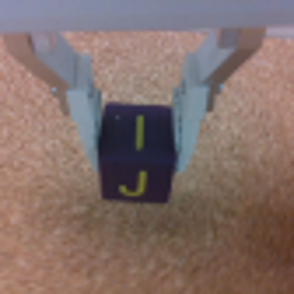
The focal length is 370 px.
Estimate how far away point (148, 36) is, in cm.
34.3
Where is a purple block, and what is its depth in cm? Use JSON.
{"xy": [138, 155], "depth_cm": 17.5}
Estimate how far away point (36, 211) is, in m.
0.23
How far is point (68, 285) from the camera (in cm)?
20.7
